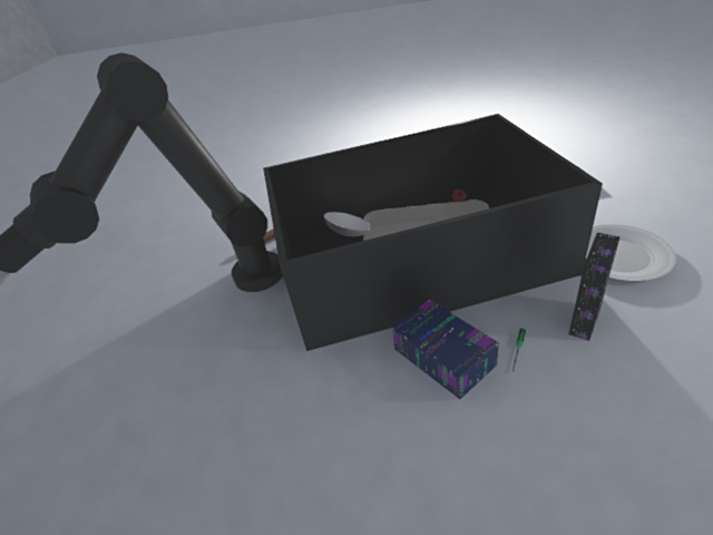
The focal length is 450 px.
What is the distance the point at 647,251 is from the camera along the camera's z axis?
0.981 meters

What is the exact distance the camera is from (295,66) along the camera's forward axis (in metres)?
2.589

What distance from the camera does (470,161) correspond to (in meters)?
1.184

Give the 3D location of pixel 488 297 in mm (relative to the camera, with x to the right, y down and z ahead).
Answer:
(272, 61, 931)

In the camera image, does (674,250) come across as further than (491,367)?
Yes

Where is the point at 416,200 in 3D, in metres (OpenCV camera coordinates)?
(0.160, -0.181, 1.216)

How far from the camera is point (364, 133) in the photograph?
170.6cm

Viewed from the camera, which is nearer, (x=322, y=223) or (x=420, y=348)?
(x=420, y=348)

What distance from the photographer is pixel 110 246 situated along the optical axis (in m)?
1.319

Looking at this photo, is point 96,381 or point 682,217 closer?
point 96,381

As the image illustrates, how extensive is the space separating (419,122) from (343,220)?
2.534 feet

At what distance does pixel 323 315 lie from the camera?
85.5cm

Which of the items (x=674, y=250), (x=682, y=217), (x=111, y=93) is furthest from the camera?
(x=682, y=217)

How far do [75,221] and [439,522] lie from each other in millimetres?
736

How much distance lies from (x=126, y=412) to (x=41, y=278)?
63.6 cm

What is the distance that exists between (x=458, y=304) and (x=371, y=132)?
989 millimetres

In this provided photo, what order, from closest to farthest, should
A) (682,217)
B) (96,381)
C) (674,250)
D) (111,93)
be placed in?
(111,93) → (96,381) → (674,250) → (682,217)

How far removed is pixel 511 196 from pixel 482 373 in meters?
0.548

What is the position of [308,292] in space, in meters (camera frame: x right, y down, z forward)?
(-0.087, 0.045, 0.812)

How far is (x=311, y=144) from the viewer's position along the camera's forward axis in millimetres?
1695

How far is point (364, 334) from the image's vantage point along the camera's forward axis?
0.912 m

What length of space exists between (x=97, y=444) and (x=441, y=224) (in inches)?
28.38

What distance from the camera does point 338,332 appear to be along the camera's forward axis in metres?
0.890
